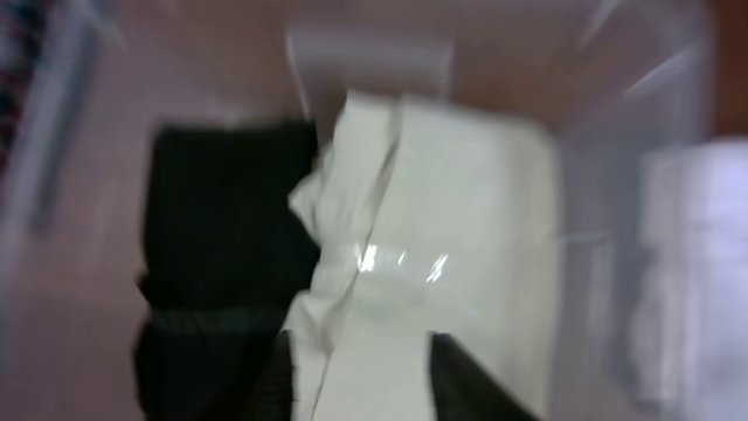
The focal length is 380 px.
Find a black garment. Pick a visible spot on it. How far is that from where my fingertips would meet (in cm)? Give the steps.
Where the fingertips would meet: pixel (369, 348), depth ≈ 9.5 cm
Black garment: pixel (231, 252), depth ≈ 21.7 cm
Ahead = object depth - fingertip depth = 21.7 - 9.5 = 12.2 cm
Right of the fingertips ≈ -7.9 cm
Down from the fingertips ≈ -1.0 cm
Total distance = sqrt(ahead^2 + right^2 + down^2) = sqrt(12.2^2 + (-7.9)^2 + (-1.0)^2) = 14.6 cm
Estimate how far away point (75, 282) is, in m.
0.296
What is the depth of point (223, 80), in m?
0.319
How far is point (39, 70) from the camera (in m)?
0.307
